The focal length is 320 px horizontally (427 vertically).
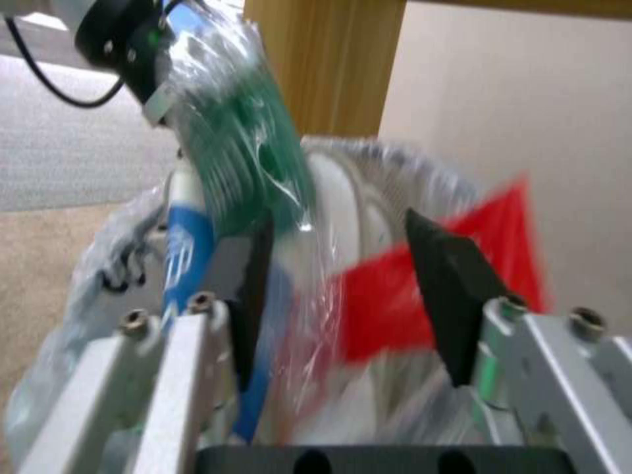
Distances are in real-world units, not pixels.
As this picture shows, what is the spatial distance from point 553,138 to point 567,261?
0.205m

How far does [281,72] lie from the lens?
478 millimetres

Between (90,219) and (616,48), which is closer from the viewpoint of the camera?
(616,48)

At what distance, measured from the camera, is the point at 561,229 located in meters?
0.694

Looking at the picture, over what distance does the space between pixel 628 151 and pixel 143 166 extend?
4.184 ft

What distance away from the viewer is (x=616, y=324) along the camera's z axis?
25.75 inches

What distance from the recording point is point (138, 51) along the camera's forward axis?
7.59 inches

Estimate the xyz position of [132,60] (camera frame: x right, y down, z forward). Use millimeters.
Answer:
(-112, -80, 194)

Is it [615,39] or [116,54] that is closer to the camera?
[116,54]

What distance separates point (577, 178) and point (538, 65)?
0.652 feet

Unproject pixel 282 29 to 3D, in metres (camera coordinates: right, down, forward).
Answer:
(-0.046, -0.220, 0.454)

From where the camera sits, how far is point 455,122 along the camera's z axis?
82.0 cm

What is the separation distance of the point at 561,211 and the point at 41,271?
108.0cm

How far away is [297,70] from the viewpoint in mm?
494

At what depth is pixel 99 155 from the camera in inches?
41.01

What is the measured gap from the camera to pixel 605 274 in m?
0.654

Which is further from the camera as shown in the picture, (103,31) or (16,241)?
(16,241)
